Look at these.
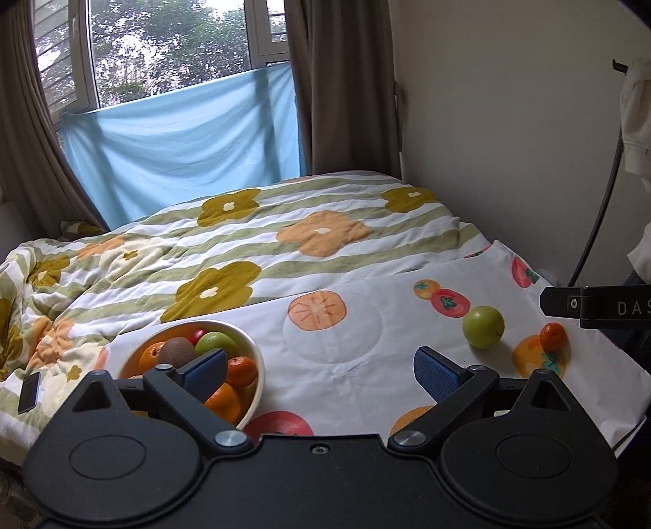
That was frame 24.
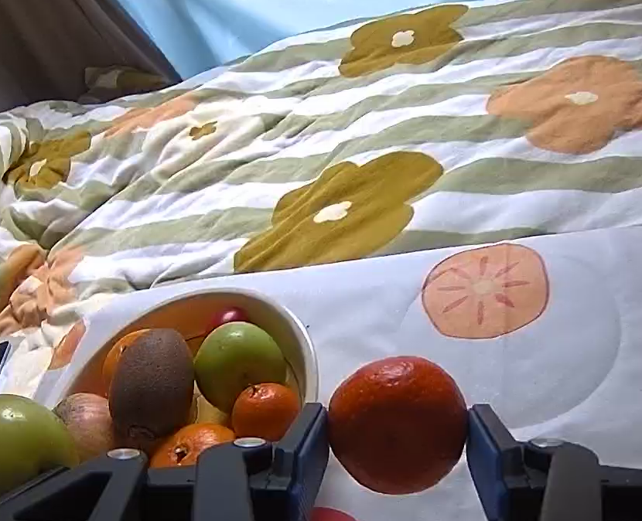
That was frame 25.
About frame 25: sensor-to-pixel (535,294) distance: 13.1 inches.
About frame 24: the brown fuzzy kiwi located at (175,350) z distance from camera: 11.3 inches.
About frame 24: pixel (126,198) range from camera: 54.2 inches.
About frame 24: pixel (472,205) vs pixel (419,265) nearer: Pixel (419,265).
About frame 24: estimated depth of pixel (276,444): 2.4 inches.
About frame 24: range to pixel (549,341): 12.1 inches.
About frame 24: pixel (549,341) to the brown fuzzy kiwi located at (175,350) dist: 17.6 inches.
